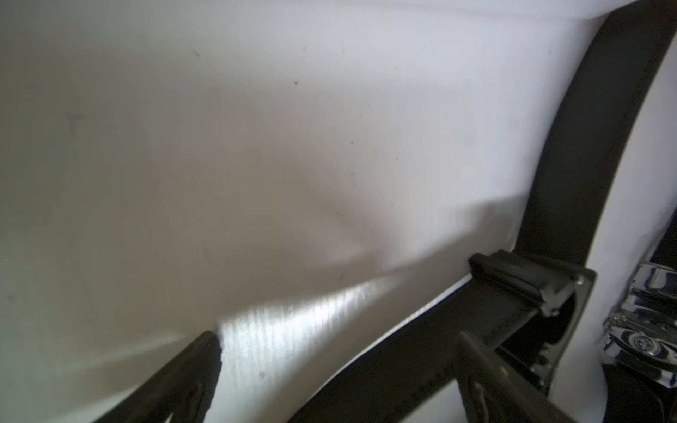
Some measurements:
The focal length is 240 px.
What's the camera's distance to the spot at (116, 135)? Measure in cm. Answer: 7.5cm
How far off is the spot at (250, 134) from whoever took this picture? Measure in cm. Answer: 8.7cm
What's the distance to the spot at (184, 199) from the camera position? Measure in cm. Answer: 8.4cm
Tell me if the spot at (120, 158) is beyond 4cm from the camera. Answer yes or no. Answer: Yes
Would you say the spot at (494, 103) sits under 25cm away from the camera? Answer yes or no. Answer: Yes
